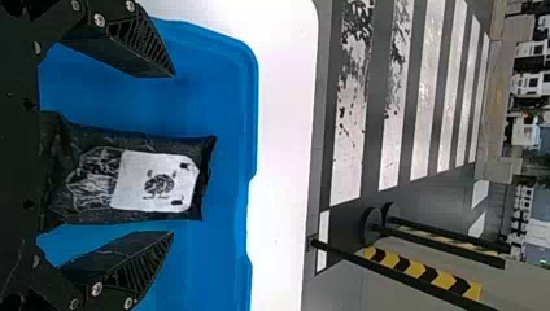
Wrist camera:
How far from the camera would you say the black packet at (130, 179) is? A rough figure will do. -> 0.22 m
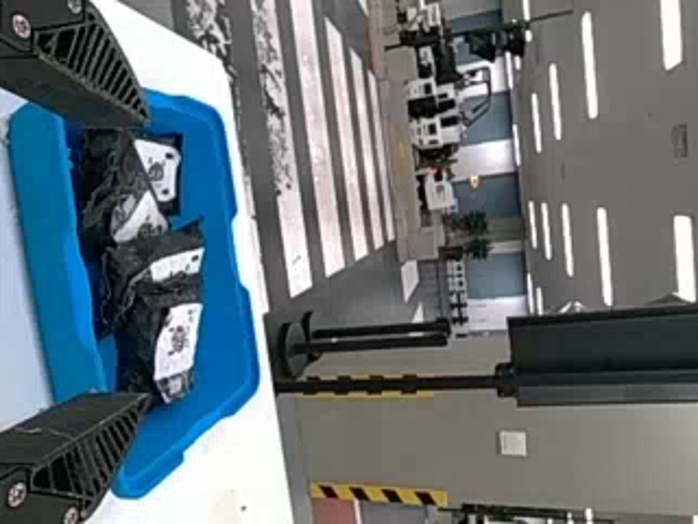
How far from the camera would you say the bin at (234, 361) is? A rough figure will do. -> 0.53 m
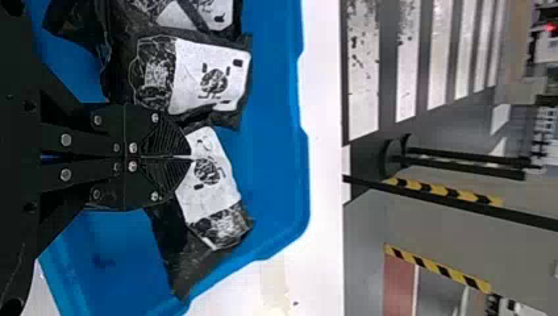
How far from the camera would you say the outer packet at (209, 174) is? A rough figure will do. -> 0.21 m
